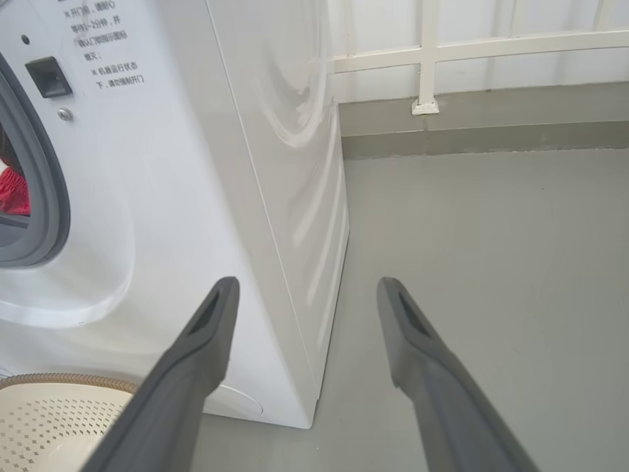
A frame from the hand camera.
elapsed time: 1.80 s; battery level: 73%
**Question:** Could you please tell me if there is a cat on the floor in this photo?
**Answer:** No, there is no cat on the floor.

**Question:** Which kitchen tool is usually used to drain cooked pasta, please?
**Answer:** A colander

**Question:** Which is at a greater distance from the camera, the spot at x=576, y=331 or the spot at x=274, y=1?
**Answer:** Looks like the spot at x=576, y=331.

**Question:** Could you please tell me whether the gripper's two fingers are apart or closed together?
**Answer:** Apart

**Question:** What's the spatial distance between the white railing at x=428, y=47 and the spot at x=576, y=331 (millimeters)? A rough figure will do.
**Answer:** Estimated: 701 millimeters.

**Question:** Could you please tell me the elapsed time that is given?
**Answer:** The elapsed time is 1.80 s.

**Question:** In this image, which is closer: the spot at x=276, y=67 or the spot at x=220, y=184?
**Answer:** I'd say the spot at x=220, y=184.

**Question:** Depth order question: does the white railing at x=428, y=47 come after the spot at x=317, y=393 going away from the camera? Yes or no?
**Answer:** Yes.

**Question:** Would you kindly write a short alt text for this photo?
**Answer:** A gripper faces a white front-loading machine on a grey floor, with a pale railing behind it.

